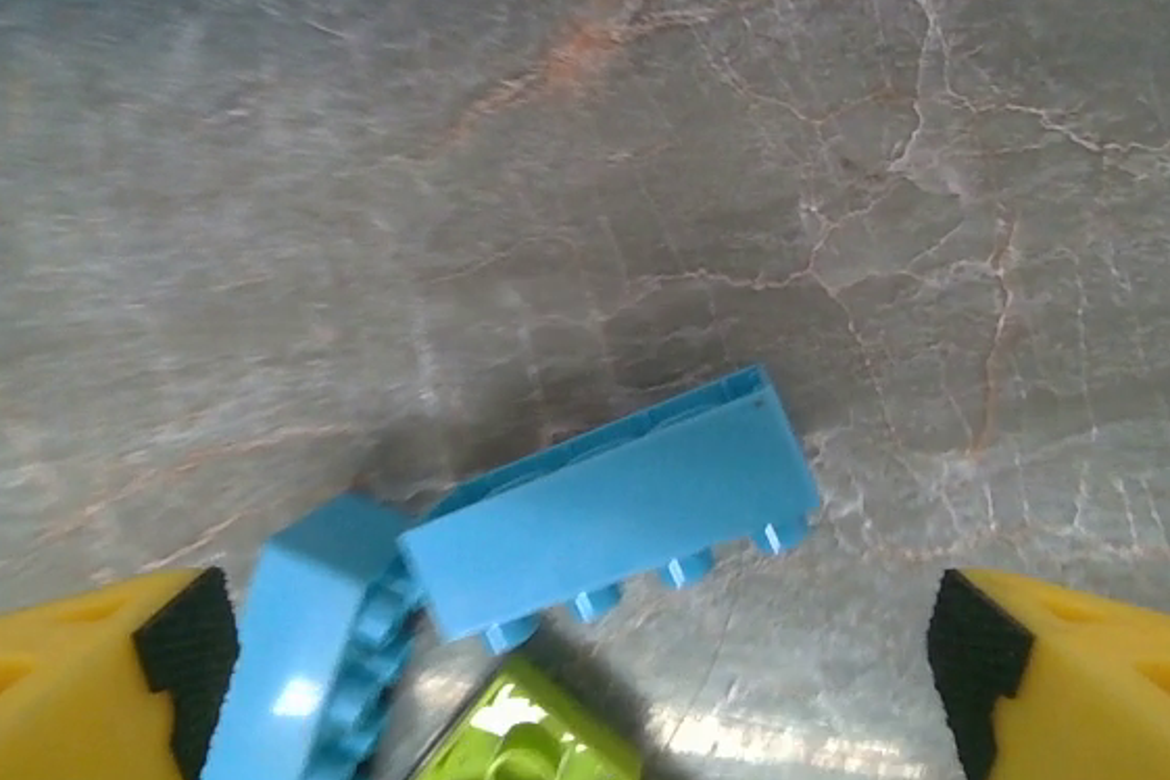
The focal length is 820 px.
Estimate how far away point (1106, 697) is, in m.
0.064
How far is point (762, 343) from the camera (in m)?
0.150
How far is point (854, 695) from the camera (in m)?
0.149
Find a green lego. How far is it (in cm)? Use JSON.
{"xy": [520, 745], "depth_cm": 14.9}
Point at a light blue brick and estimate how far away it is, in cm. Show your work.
Position in the image: (701, 472)
Edge pixels: (425, 595), (796, 446)
Apparent size = sqrt((796 - 425)^2 + (595 - 446)^2) = 400 px
True size ≈ 6.3 cm
Depth = focal length * true size / apparent size = 820 * 6.3 / 400 = 12.9 cm
